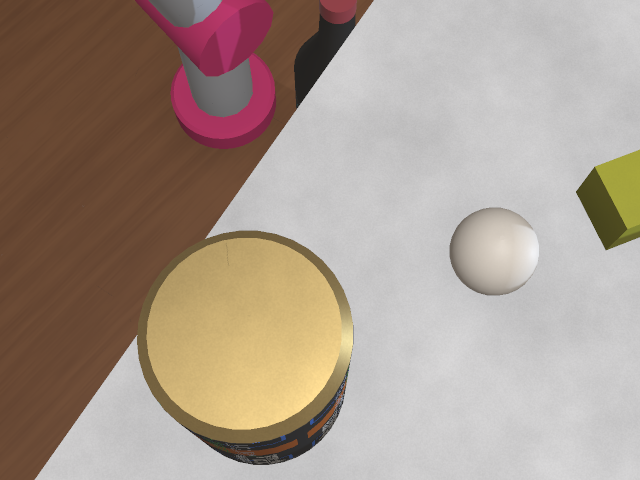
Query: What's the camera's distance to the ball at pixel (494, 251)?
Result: 389mm.
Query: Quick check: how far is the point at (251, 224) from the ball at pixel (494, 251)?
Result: roughly 117mm
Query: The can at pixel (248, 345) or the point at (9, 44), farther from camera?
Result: The point at (9, 44) is further away.
